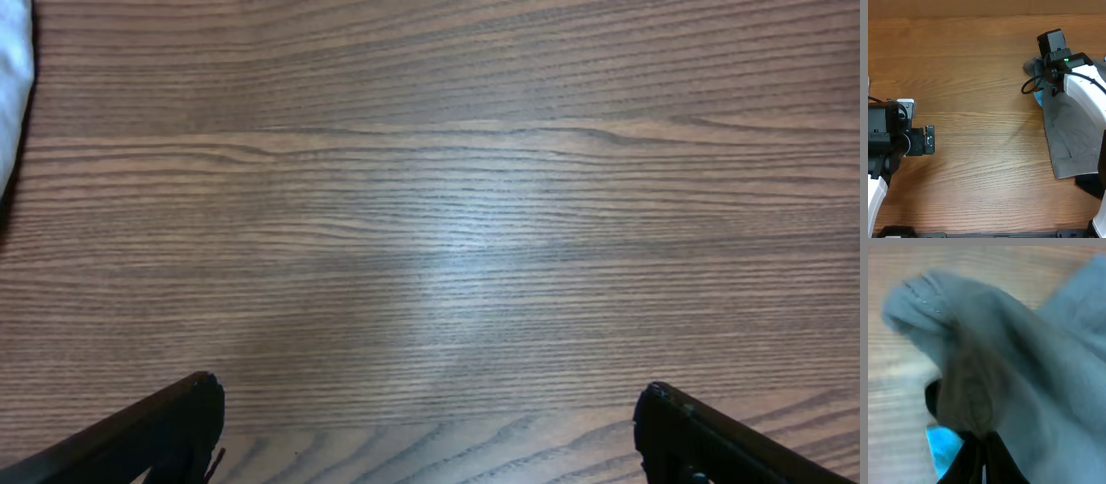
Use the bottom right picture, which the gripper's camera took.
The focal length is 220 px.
What's the z-distance of the grey fabric @ (1051, 378) from the camera? No need to be exact.
Answer:
The camera is 181 mm from the grey fabric @ (1051, 378).
Compute the lateral displacement of the grey fabric @ (1051, 378) from the center of the fingertips. No need to be exact.
Answer:
It's 57 mm right.
